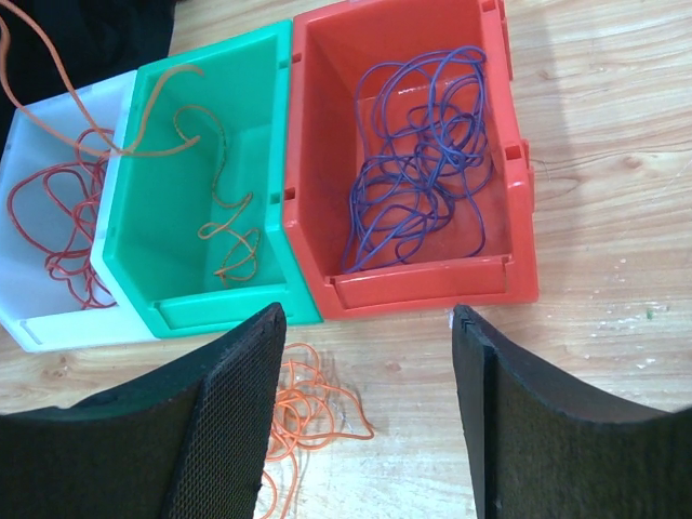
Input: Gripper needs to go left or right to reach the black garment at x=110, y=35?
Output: left
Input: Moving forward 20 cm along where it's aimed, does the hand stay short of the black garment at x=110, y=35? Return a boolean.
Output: True
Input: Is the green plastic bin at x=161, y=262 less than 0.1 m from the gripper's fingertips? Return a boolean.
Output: False
